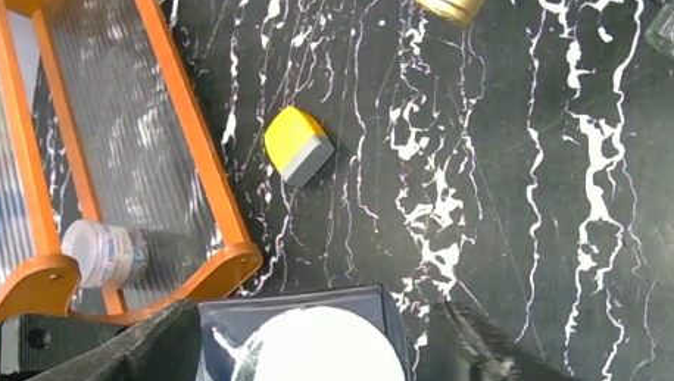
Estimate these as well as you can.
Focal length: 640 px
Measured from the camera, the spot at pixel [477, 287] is 394 millimetres away.
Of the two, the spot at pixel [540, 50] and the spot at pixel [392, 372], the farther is the spot at pixel [540, 50].
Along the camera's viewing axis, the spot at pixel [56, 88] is 738 millimetres out.
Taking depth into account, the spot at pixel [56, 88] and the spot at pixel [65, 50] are 57 millimetres apart.
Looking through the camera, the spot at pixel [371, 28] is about 487 millimetres away.
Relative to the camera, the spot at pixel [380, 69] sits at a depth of 475 millimetres.
